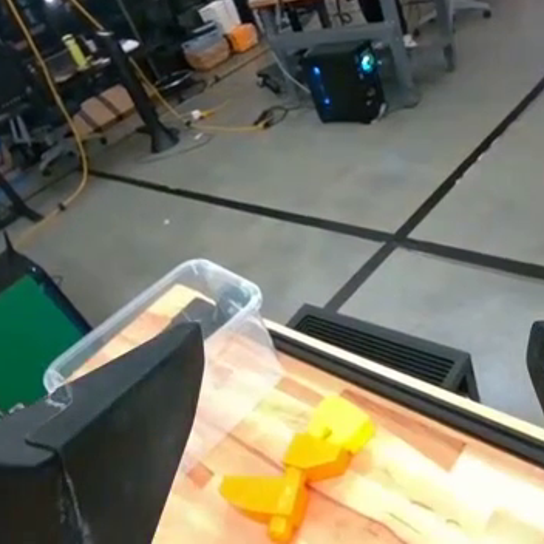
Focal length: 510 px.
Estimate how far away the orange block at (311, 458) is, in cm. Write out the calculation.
Physical size ~ 6.5 cm
Endpoints: (288, 449), (343, 471)
Size in pixels = sqrt((343 - 288)**2 + (471 - 449)**2) = 59 px
Depth = focal length * physical size / size in pixels = 510 * 6.5 / 59 = 56.2 cm
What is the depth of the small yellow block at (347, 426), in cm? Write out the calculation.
Physical size ~ 7.2 cm
Endpoints: (316, 410), (371, 438)
Size in pixels = sqrt((371 - 316)**2 + (438 - 410)**2) = 62 px
Depth = focal length * physical size / size in pixels = 510 * 7.2 / 62 = 59.2 cm
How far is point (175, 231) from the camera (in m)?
3.078
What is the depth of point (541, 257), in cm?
193.3
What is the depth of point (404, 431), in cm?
57.7
